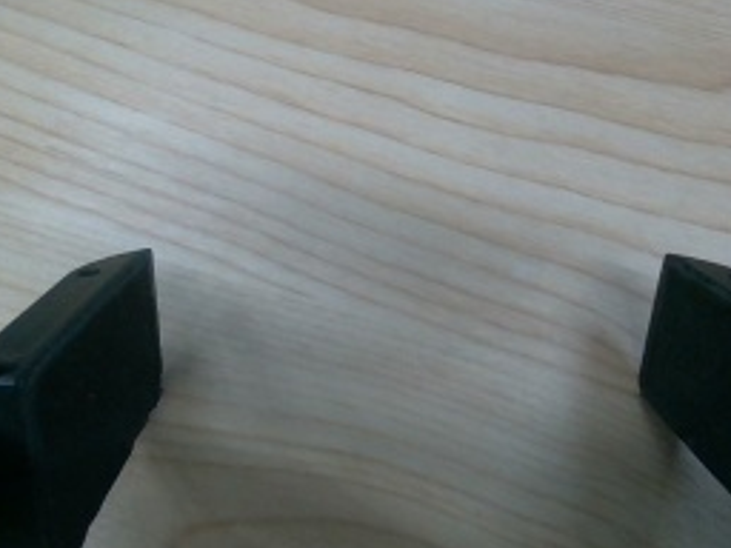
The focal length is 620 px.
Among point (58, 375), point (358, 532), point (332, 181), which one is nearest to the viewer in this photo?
point (58, 375)

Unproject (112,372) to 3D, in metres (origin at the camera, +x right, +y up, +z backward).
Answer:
(-0.031, -0.012, -0.075)

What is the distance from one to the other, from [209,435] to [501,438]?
0.05 metres

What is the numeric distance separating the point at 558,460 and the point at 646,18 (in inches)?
4.00

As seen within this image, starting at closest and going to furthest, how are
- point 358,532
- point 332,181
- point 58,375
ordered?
point 58,375
point 358,532
point 332,181

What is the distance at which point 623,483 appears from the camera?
99 mm

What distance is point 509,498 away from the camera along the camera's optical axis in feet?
0.32

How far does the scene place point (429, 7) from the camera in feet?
0.46

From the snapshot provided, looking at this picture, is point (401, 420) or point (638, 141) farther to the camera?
point (638, 141)

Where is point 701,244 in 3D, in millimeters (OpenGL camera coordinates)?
(62, 6, -117)

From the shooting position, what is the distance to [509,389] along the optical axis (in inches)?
4.10

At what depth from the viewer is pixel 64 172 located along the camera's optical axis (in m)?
0.12

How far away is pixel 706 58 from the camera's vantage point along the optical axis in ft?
0.45

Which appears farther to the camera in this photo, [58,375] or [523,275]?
[523,275]

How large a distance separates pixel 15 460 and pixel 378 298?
64 millimetres

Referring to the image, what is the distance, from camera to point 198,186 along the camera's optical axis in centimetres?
11.8

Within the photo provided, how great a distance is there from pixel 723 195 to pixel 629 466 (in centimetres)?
5.7

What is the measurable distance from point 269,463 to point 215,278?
0.111 ft

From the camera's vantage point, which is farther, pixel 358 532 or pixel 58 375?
pixel 358 532

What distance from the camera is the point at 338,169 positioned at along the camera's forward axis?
121 mm

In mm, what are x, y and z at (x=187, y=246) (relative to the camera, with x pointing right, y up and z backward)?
(-33, 5, -113)

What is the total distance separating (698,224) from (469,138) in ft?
0.15

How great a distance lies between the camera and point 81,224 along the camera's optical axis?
0.375 ft
